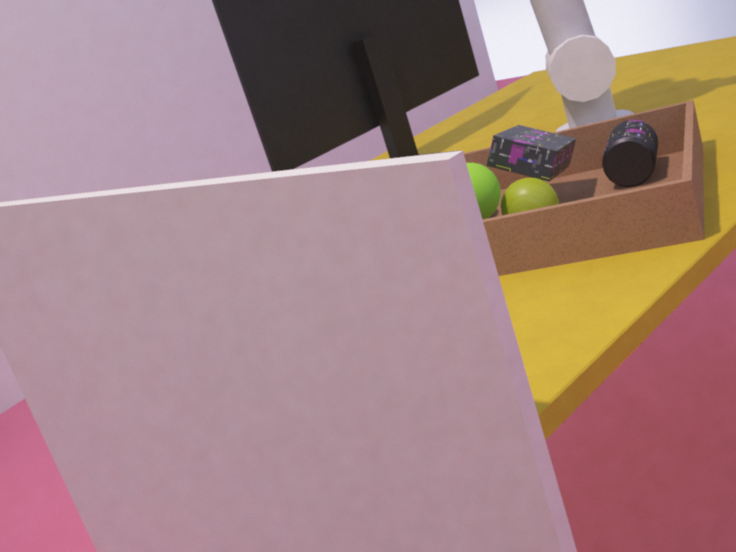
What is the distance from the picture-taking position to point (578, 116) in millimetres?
1663

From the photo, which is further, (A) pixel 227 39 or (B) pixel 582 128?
(A) pixel 227 39

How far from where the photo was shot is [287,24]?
5.590ft

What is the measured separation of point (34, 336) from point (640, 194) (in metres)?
0.916

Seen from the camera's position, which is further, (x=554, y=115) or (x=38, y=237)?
(x=554, y=115)

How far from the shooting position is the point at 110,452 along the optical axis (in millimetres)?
1480

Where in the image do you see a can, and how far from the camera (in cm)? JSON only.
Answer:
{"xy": [630, 153], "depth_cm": 137.2}

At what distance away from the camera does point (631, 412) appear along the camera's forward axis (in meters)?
2.159

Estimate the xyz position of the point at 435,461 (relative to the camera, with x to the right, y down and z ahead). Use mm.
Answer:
(67, 183, 951)

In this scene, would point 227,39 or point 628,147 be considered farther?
point 227,39

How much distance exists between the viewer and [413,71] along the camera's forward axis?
1.928 metres

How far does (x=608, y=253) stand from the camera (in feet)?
3.862

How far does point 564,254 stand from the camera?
1.195 meters

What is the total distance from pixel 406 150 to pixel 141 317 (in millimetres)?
806

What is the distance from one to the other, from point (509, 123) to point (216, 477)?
1121 mm

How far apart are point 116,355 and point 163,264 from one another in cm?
24.7

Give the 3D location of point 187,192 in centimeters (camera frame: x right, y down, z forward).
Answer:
(-19.3, -8.9, 103.3)

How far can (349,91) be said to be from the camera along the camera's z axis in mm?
1808

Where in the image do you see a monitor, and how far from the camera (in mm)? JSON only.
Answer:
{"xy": [343, 69], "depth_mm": 1797}
